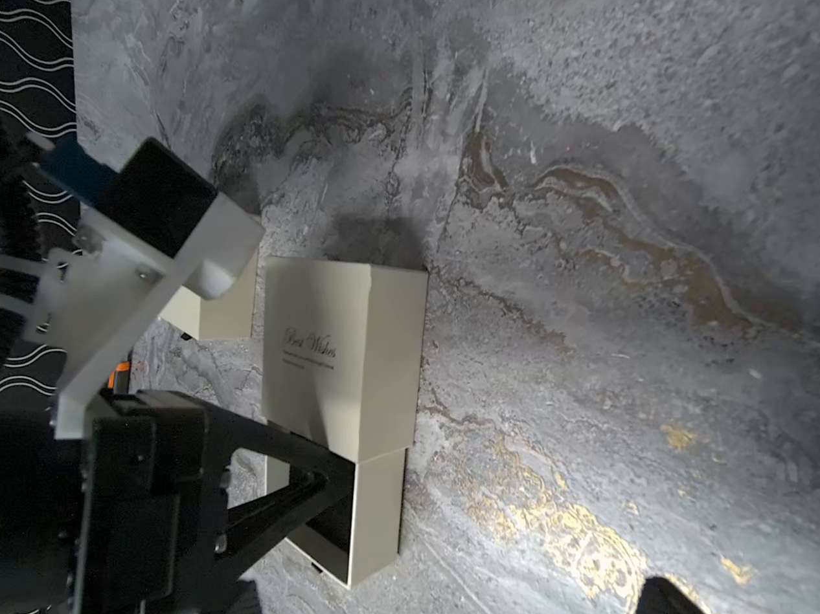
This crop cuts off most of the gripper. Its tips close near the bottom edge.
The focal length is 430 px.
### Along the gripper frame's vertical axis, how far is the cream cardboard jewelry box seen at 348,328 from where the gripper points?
Moving 1.6 centimetres up aligns it.

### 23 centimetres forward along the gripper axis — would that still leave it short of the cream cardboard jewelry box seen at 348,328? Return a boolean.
false

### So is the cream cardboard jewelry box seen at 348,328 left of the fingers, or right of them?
left

